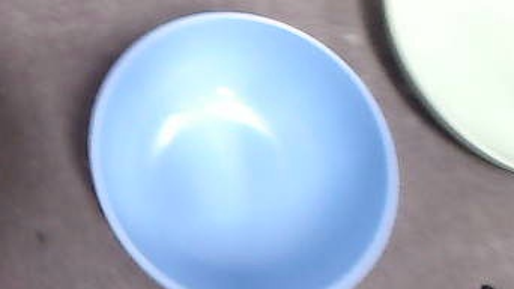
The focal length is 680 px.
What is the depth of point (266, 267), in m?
0.316
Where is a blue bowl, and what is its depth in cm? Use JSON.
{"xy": [244, 158], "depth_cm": 34.3}
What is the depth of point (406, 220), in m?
0.374
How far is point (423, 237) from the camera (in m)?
0.373
